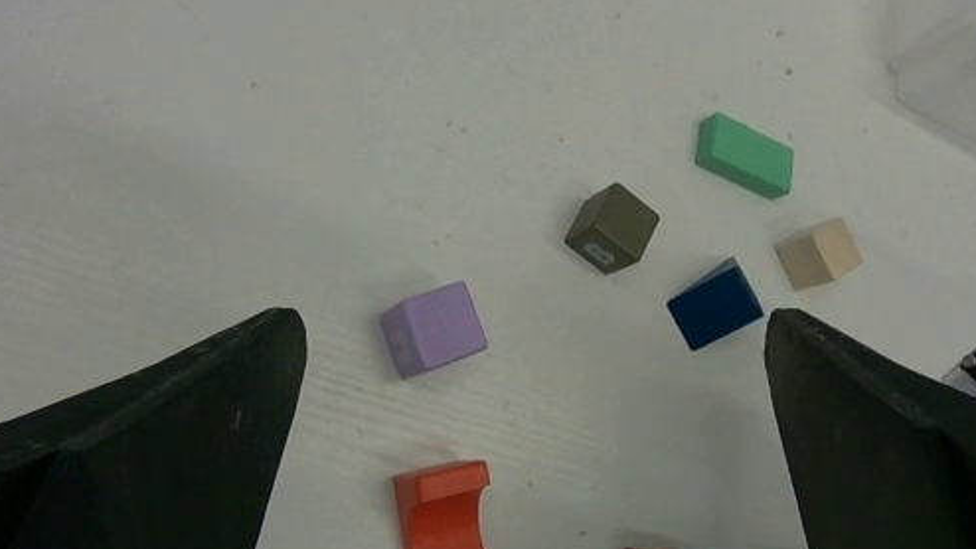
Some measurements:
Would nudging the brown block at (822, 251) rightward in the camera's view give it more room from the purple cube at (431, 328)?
yes
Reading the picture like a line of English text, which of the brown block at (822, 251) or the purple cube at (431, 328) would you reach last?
the brown block
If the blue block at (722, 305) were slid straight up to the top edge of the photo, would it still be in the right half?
yes
